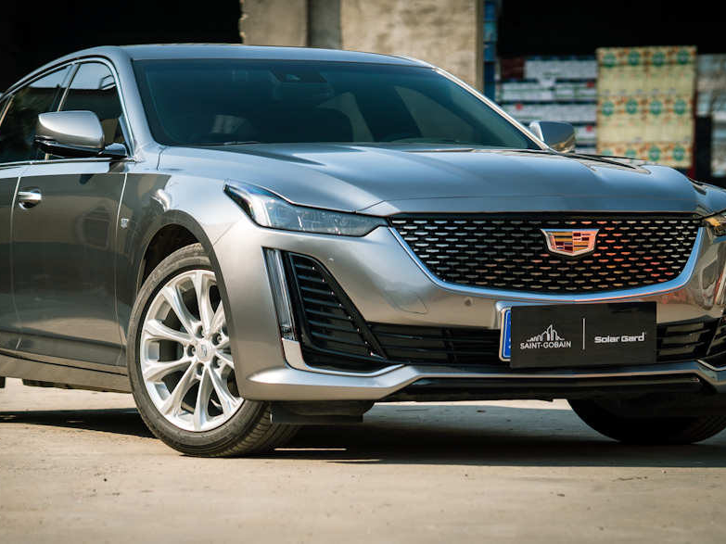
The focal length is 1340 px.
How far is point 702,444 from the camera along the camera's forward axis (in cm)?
533

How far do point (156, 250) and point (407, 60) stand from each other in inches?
75.6

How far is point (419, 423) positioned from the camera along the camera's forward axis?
613cm

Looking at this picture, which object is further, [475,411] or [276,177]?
[475,411]

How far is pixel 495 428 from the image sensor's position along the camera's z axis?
232 inches

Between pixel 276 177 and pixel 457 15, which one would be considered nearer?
pixel 276 177

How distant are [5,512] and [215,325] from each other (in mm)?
1122

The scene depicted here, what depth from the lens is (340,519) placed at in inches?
135

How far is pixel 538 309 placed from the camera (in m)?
4.26

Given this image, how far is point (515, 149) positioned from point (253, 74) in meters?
1.17

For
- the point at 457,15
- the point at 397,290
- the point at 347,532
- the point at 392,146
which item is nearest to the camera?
the point at 347,532

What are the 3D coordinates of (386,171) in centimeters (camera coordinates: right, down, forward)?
(8, -33, 440)

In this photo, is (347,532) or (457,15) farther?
(457,15)

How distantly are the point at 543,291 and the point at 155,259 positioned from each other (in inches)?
57.1

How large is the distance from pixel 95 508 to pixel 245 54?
2.63 meters

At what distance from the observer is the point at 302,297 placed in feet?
13.9

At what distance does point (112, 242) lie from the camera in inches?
197

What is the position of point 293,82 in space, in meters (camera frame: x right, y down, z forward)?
(-0.29, -0.78, 5.55)

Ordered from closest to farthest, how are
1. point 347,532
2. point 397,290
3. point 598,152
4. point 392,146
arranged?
point 347,532
point 397,290
point 392,146
point 598,152

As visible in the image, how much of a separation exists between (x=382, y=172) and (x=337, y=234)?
1.02ft

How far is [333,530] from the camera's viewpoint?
3.28 meters

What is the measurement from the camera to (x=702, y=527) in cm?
336

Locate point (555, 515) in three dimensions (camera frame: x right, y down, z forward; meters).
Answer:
(0.50, 0.63, 3.50)
